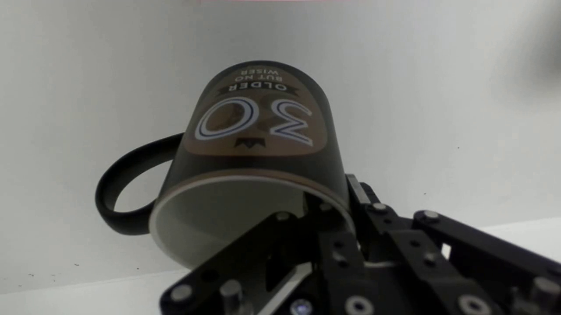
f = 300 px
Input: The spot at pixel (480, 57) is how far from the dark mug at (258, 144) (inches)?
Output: 8.6 inches
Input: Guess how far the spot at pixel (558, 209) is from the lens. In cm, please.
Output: 38.5 centimeters
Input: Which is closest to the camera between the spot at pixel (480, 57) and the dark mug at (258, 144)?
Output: the dark mug at (258, 144)
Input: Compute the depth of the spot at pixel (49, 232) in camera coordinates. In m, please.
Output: 0.383 meters
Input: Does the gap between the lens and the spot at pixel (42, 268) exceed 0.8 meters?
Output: nope
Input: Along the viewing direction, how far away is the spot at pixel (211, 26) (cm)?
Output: 21.3 centimeters
